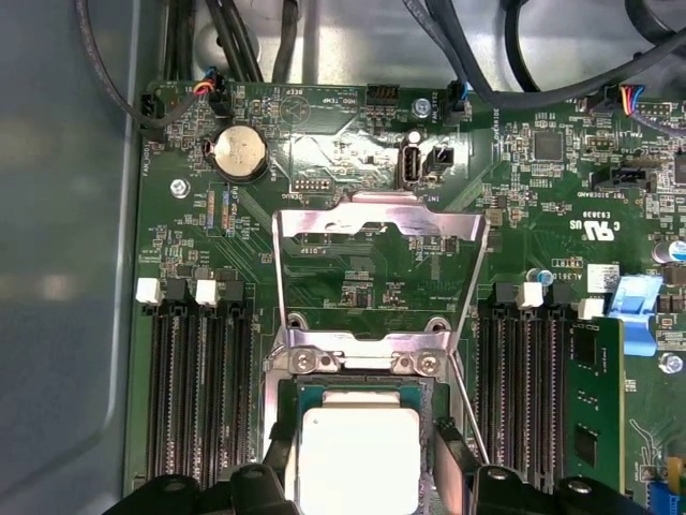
The chip at [547, 142] lies at roughly 6.7 inches from the camera.
The green board at [522, 166] lies at roughly 6.7 inches from the camera.
The straight-line distance between the green board at [522, 166] and the chip at [547, 142] is 0.6 inches.
The real-world width of the chip at [547, 142] is close to 0.4 inches.
